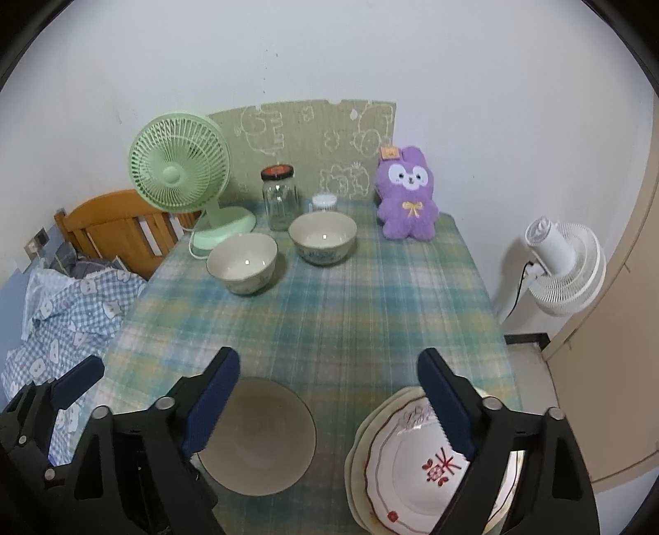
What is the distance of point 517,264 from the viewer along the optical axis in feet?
2.36

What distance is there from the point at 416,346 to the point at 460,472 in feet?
0.64

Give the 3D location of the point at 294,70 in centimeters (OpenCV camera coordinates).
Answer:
(-7.5, -47.1, 41.7)

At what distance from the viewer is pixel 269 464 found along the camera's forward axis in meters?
0.20

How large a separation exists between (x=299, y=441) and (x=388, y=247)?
0.41m

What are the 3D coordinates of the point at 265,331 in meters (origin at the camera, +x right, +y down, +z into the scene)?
(-0.097, 0.076, 0.380)

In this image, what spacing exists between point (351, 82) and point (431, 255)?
42.6 centimetres

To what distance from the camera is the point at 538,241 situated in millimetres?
466

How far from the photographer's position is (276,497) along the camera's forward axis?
0.21 meters

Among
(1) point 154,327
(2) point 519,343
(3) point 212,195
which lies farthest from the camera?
(2) point 519,343

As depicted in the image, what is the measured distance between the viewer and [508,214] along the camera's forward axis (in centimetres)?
60.2

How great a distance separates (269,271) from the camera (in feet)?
1.29

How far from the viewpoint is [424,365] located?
4.21 inches

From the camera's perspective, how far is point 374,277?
17.97 inches

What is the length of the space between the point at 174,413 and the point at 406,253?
1.632 feet

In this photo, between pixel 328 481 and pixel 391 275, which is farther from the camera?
pixel 391 275

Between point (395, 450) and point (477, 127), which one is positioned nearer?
point (395, 450)

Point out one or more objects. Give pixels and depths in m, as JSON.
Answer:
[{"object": "checked table", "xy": [330, 313], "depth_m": 0.401}]
